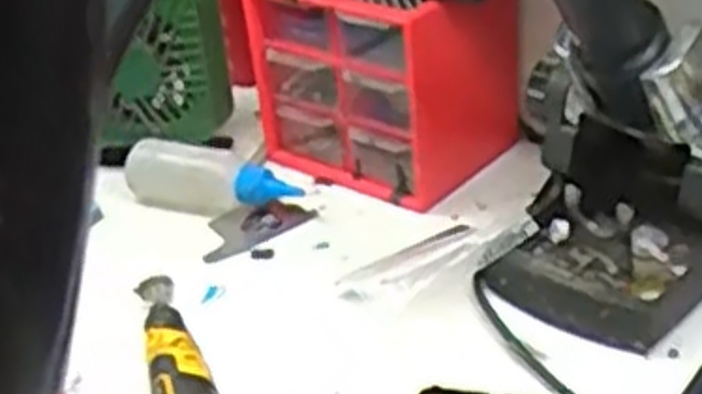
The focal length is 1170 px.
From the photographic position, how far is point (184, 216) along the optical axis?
67.8 cm

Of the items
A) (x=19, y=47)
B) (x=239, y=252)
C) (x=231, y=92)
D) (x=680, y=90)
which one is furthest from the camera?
(x=231, y=92)

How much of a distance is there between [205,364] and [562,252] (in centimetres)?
18.9

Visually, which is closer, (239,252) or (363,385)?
(363,385)

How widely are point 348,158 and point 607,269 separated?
183mm

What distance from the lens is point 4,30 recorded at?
0.11 metres

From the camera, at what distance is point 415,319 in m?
0.56

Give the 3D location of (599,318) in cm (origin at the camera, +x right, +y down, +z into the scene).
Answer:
(11.5, 5.6, 53.8)

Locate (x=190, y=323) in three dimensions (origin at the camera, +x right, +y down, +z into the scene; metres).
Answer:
(-0.079, 0.062, 0.573)

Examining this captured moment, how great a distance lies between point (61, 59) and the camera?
115 mm

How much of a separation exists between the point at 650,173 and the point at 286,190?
0.21 m

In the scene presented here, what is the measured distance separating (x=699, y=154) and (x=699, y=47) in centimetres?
5.0

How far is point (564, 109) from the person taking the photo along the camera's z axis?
580mm

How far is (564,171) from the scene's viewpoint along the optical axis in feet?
1.93

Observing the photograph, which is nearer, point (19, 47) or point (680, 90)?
point (19, 47)

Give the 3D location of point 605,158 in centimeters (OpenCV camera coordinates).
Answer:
(13.1, -2.0, 60.1)

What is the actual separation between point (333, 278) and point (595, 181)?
14.6 centimetres

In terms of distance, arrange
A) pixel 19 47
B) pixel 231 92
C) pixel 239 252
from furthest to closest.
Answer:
pixel 231 92
pixel 239 252
pixel 19 47

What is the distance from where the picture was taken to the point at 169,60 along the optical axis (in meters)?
0.70

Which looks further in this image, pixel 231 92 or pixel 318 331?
pixel 231 92

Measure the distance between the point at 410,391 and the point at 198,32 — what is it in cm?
25.9

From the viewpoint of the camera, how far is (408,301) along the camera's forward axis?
22.50 inches

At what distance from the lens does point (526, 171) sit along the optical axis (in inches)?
26.78
